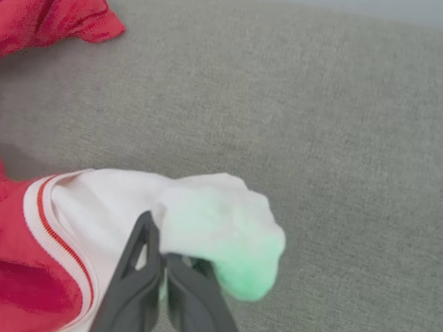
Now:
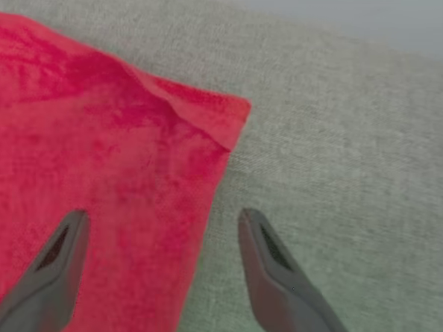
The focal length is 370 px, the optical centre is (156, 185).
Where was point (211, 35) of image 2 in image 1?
[229, 7]
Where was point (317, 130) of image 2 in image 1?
[284, 49]
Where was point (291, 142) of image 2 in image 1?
[269, 55]
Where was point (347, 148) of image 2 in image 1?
[300, 56]
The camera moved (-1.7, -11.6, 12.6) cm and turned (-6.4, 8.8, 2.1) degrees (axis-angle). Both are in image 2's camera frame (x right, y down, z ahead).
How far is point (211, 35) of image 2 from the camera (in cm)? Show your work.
In image 1: (229, 7)
Lens distortion: small
Corrected for the turn = (229, 7) rotated by (6.4, -8.8, -2.1) degrees = (166, -45)
Disparity in y = -45 - 35 = -80 px
Pixels from centre = -45 - 185 = -230 px
Depth = (focal length * move down - pixels from centre * move ahead) / disparity = (370 * (-11.6) - (-230) * 12.6) / (-80) = (-4292 - (-2898)) / (-80) = -1394 / (-80) = 17.4 cm
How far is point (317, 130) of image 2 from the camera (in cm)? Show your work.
In image 1: (284, 49)
Lens distortion: small
Corrected for the turn = (284, 49) rotated by (6.4, -8.8, -2.1) degrees = (222, 3)
Disparity in y = 3 - 130 = -127 px
Pixels from centre = 3 - 185 = -182 px
Depth = (focal length * move down - pixels from centre * move ahead) / disparity = (370 * (-11.6) - (-182) * 12.6) / (-127) = (-4292 - (-2293.2)) / (-127) = -1998.8 / (-127) = 15.7 cm
